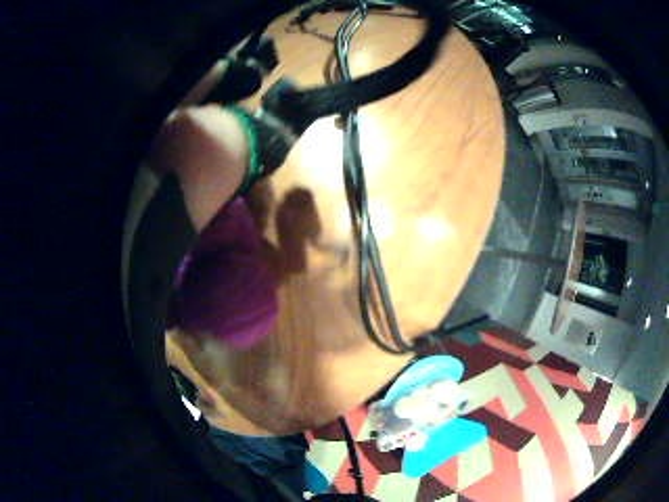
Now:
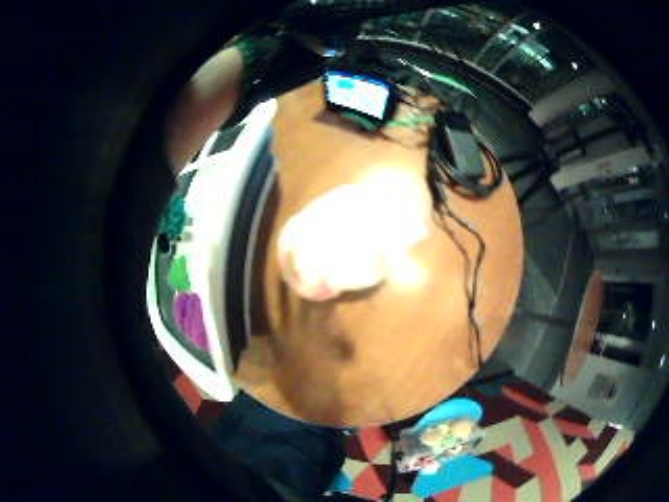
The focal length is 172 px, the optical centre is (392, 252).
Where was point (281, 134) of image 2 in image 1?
out of view
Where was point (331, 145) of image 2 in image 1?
out of view
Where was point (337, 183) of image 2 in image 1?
out of view
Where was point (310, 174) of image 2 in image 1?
out of view
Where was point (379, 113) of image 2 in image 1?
out of view
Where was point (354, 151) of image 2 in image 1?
out of view
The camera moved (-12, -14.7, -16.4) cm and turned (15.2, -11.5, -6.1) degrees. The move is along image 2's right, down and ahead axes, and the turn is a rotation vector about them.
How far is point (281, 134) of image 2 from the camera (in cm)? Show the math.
Match in image 1: out of view, so can't triangulate
Depth by eye ≈ 23.3 cm
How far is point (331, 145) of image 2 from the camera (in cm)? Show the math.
Match in image 1: out of view, so can't triangulate
Depth by eye ≈ 24.8 cm
